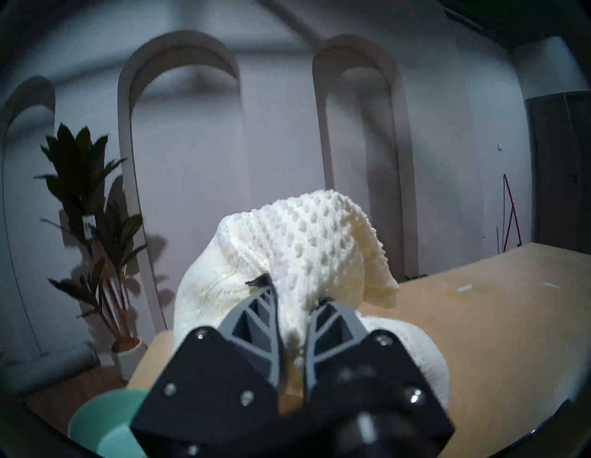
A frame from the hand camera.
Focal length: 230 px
What depth does the camera see the surface at x=318, y=167 at? 1.5 m from the camera.
For this image, determine the depth of the surface at x=373, y=188. Approximately 1.9 m.
The surface at x=121, y=359 is how far from the camera? It's about 1.1 m away.
